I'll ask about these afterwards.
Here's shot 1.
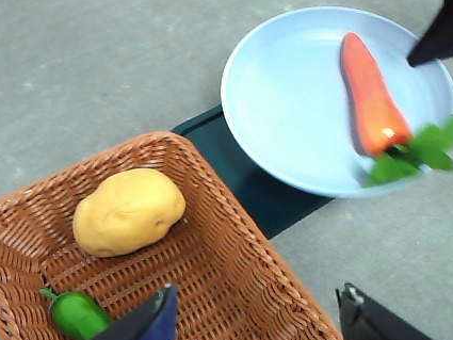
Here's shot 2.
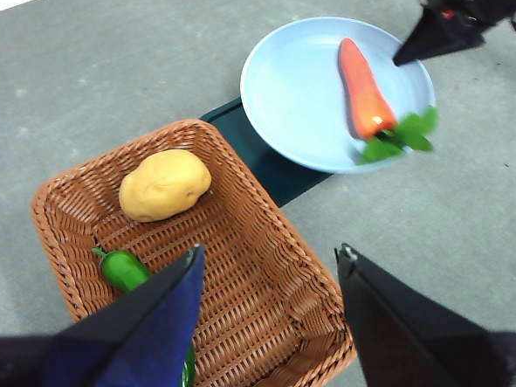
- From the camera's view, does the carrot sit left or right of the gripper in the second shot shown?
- right
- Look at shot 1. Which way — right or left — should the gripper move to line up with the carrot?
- right
